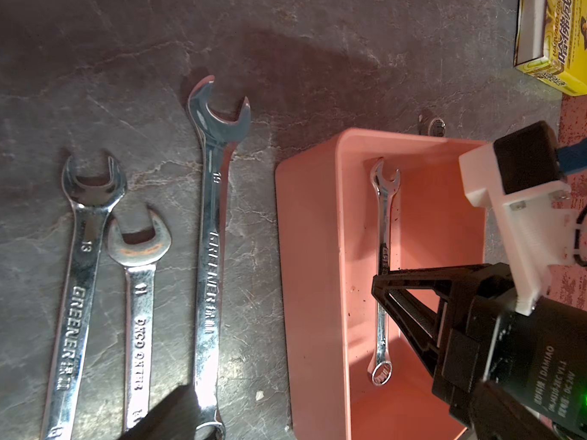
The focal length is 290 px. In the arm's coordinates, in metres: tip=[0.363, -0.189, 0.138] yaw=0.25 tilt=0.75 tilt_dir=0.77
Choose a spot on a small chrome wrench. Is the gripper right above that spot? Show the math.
Small chrome wrench: at (138, 258)
Spot straight below the gripper: (219, 297)
Gap right in the picture ≈ -0.043 m
Gap up in the picture ≈ 0.031 m
Picture right, in the arm's axes = (cos(yaw), sin(yaw)) = (cos(0.25), sin(0.25)) = (0.969, 0.247)
Picture up, in the arm's axes = (-sin(yaw), cos(yaw)) = (-0.247, 0.969)
Move = gap right × picture right + gap up × picture up = -0.043 × (0.969, 0.247) + 0.031 × (-0.247, 0.969) = (-0.049, 0.019) m
Goal = tip + move = (0.363, -0.189) + (-0.049, 0.019) = (0.314, -0.170) m
Distance to move = √((-0.049)² + 0.019²) = 0.053 m
Lined up (within 0.02 m)? 0.053 ≥ 0.02, so no
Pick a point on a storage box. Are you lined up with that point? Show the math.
Storage box: at (374, 434)
Spot straight below the gripper: (219, 297)
Gap right in the picture ≈ 0.115 m
Gap up in the picture ≈ -0.133 m
Picture right, in the arm's axes = (cos(yaw), sin(yaw)) = (cos(0.25), sin(0.25)) = (0.969, 0.247)
Picture up, in the arm's axes = (-sin(yaw), cos(yaw)) = (-0.247, 0.969)
Move = gap right × picture right + gap up × picture up = 0.115 × (0.969, 0.247) + (-0.133) × (-0.247, 0.969) = (0.144, -0.100) m
Goal = tip + move = (0.363, -0.189) + (0.144, -0.100) = (0.507, -0.289) m
Distance to move = √(0.144² + (-0.100)²) = 0.175 m
Lined up (within 0.02 m)? 0.175 ≥ 0.02, so no
